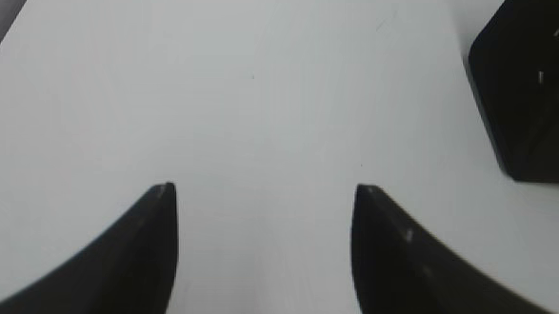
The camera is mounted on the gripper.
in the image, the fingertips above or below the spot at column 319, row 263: above
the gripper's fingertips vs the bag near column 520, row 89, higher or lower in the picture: lower
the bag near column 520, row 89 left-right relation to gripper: right
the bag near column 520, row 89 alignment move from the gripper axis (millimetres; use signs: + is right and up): 195, -47
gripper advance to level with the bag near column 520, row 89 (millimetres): 234
